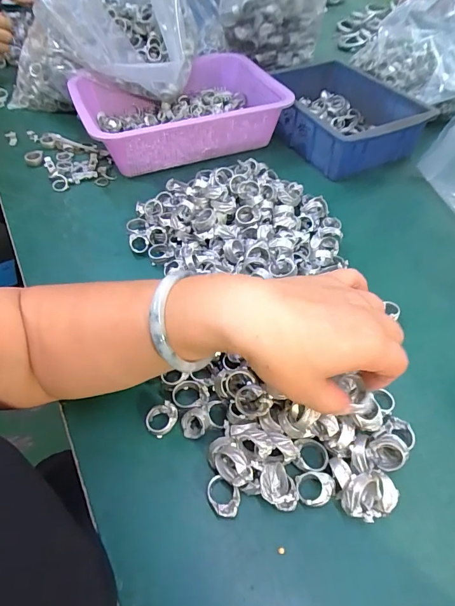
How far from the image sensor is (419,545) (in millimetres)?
261

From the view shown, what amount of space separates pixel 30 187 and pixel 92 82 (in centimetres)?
19.9

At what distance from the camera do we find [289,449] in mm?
275

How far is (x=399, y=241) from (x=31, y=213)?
0.476 metres

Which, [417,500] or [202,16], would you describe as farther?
[202,16]

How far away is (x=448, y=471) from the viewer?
0.289m

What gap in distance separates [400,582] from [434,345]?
210 mm

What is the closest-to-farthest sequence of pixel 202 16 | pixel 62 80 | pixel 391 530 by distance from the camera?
1. pixel 391 530
2. pixel 62 80
3. pixel 202 16

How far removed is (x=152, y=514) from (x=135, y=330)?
0.145m

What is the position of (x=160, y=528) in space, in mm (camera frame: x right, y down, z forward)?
(-49, 165, 269)

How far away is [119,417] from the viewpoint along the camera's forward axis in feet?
1.040

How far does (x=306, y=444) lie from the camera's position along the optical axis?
30.0cm

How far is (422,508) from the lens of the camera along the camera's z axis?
27.4 centimetres

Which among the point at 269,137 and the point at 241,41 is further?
the point at 241,41

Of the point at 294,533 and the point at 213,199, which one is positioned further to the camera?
the point at 213,199

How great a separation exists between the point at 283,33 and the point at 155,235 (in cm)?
47.8

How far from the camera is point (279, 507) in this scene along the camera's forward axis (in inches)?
10.68

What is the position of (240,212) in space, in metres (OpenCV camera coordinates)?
(0.016, -0.108, 0.438)

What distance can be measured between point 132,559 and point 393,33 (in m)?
0.803

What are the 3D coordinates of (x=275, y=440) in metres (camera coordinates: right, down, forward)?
(0.036, 0.104, 0.276)

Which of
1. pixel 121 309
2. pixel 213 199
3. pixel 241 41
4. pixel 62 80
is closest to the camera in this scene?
pixel 121 309

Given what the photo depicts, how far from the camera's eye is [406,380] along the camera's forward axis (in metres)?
0.331

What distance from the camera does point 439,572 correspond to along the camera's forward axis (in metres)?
0.252
